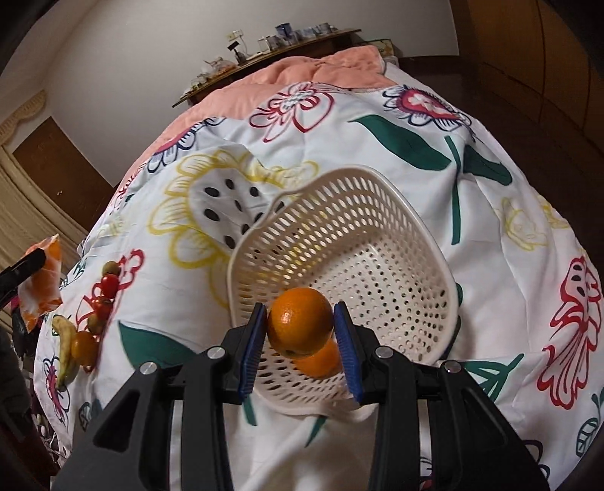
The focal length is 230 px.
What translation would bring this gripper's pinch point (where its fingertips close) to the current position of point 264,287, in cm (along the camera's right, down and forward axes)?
(-3.8, 0.2, 10.3)

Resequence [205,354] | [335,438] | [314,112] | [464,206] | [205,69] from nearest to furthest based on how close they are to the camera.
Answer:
1. [205,354]
2. [335,438]
3. [464,206]
4. [314,112]
5. [205,69]

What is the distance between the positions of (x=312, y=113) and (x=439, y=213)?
0.833ft

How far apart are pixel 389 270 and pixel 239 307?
0.14 m

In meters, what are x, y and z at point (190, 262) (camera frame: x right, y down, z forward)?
(-0.097, 0.011, 0.190)

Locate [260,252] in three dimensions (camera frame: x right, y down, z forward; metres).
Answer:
(-0.039, 0.003, 0.226)

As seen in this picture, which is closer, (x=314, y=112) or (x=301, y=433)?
(x=301, y=433)

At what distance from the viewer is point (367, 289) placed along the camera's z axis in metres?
0.20

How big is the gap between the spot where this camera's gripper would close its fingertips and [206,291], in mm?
97

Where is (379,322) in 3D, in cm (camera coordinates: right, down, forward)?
(6.9, 6.3, 18.6)

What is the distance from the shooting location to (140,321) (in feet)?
0.46

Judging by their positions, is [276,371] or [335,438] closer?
[335,438]

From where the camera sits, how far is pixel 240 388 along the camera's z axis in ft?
0.21

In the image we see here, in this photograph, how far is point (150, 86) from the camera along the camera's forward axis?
1869mm

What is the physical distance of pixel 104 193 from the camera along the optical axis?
2.72 metres

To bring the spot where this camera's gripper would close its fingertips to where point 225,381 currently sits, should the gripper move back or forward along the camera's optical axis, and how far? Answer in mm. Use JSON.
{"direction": "back", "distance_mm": 62}

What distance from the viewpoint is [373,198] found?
0.587 feet

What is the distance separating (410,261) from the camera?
16.8cm

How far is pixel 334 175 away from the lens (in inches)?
7.14

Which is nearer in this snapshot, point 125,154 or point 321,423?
point 321,423

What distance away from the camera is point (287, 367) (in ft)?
0.62

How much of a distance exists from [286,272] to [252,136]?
273 millimetres

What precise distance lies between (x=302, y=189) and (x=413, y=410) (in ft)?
0.58

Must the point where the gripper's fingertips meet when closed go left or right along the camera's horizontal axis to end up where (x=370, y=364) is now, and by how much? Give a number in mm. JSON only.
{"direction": "right", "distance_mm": 24}

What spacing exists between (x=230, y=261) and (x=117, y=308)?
123 mm

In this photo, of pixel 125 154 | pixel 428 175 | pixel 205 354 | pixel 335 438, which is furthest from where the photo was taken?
pixel 125 154

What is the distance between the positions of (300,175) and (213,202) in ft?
0.37
